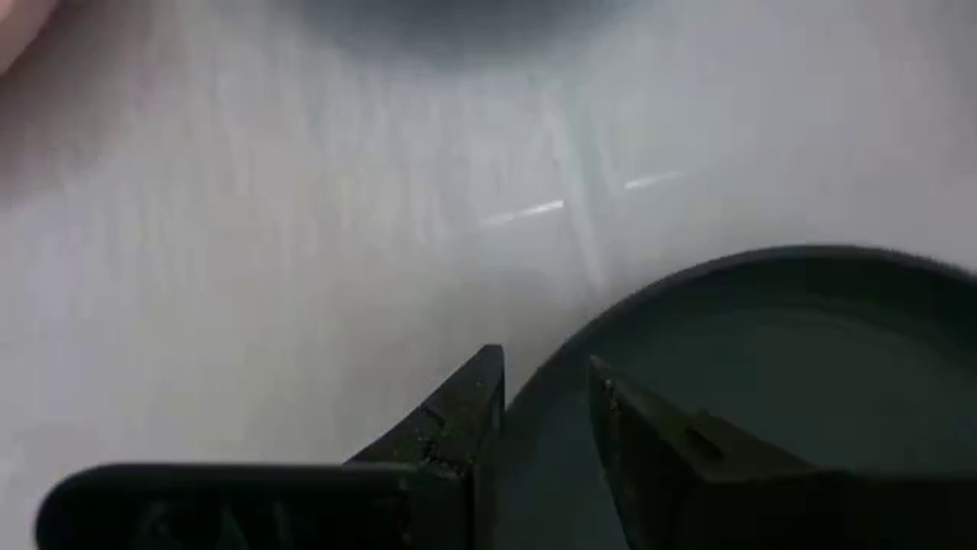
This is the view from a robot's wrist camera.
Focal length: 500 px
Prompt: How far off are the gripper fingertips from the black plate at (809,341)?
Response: roughly 3.6 inches

